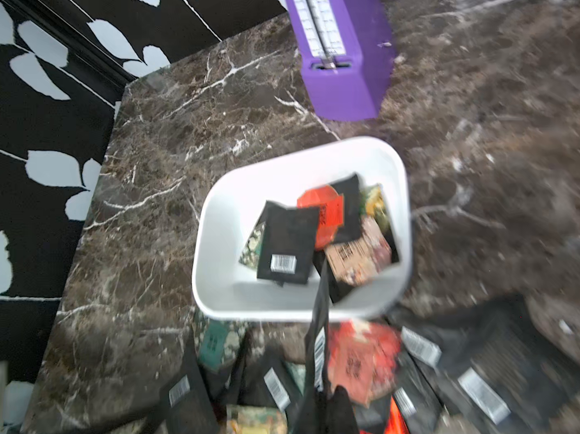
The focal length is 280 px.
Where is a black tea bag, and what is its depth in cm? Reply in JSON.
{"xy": [319, 326], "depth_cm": 10.7}
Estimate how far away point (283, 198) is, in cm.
35.2
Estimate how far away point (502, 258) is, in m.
0.25
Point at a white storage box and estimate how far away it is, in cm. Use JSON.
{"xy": [214, 225], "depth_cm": 34.1}
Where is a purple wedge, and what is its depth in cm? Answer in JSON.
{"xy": [340, 71], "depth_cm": 30.5}
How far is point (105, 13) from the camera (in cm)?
54.4
